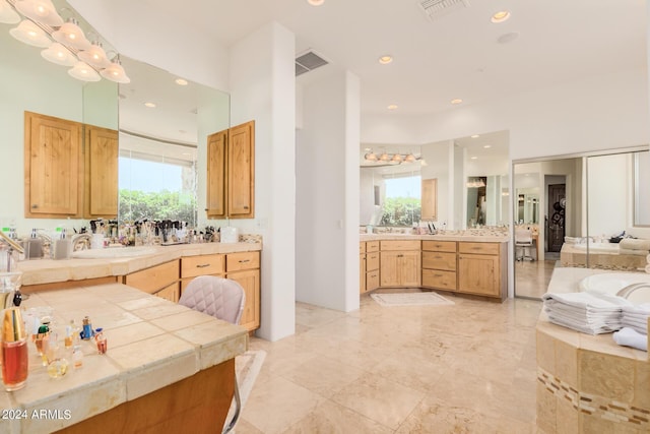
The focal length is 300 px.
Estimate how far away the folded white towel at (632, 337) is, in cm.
120.7
